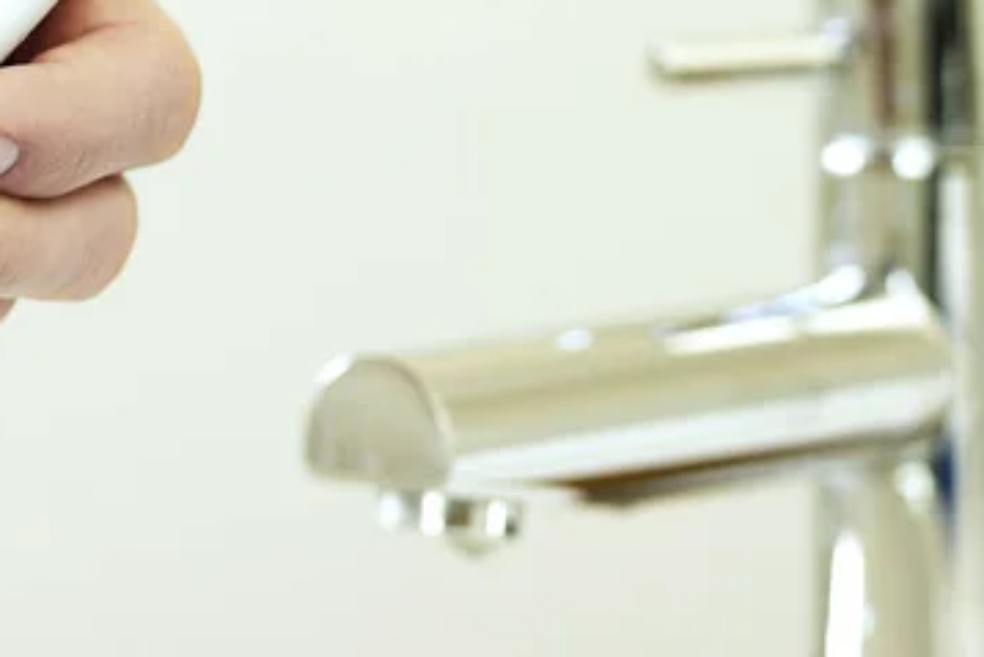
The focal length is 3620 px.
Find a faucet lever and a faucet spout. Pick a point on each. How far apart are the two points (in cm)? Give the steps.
Faucet lever: pixel (751, 56), depth ≈ 65.7 cm
Faucet spout: pixel (644, 399), depth ≈ 59.6 cm
Difference across the image ≈ 5.9 cm
Depth difference = 65.7 - 59.6 = 6.1 cm
Distance = √(difference across the image² + depth difference²) = √(5.9² + 6.1²) = 8.5 cm
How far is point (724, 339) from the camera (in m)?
0.62
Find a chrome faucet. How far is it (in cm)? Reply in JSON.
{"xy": [765, 361], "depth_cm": 61.9}
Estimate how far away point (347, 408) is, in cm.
57.4
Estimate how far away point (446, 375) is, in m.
0.57
